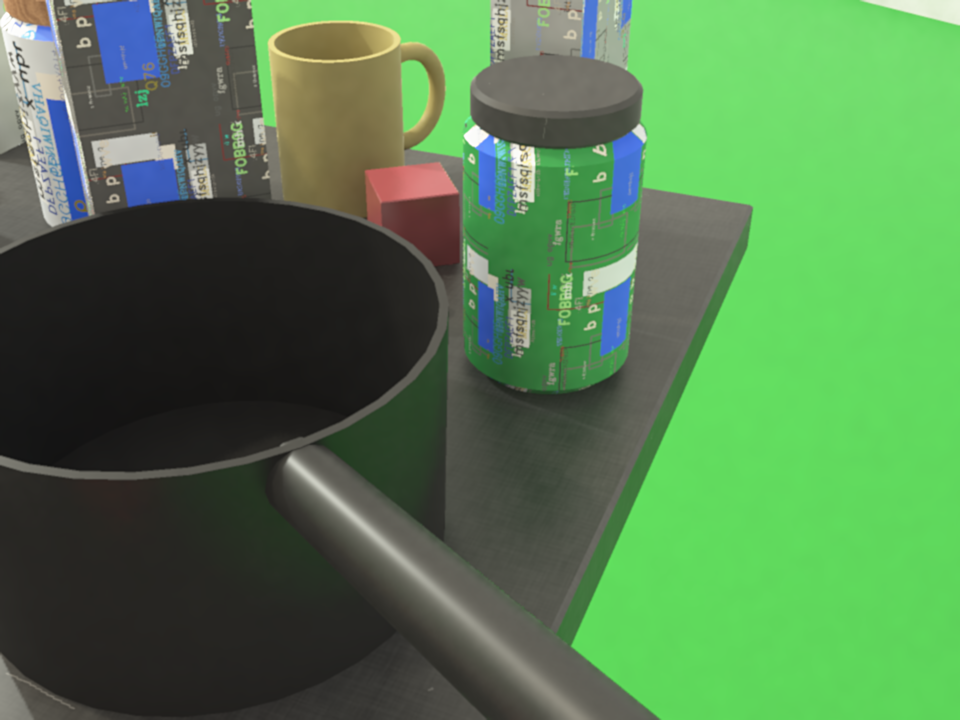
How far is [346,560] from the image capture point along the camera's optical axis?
10.69 inches

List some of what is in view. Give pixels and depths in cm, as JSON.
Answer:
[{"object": "block", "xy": [417, 208], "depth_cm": 57.0}, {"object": "pot", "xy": [214, 544], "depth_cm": 31.4}]

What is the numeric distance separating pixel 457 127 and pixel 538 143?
97.97 inches

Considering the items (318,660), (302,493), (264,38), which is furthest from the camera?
(264,38)

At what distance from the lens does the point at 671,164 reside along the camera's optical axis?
2682 millimetres

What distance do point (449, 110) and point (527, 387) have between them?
2.563m

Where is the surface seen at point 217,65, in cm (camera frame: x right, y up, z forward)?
(-9.6, 10.7, 41.9)

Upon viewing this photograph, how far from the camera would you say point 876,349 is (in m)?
2.015

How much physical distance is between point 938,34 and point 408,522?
3681 mm

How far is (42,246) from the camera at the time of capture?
41.4 cm

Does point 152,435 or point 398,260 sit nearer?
point 398,260

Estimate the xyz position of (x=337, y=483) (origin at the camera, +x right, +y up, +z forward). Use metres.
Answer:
(-0.036, -0.031, 0.289)

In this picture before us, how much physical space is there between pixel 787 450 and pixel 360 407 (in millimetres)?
1410

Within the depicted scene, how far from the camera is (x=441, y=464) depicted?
0.384 meters

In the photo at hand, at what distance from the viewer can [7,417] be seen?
419mm

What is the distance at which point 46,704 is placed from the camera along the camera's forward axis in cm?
35.5

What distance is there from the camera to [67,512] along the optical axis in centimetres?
30.5

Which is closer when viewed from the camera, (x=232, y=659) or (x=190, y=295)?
(x=232, y=659)
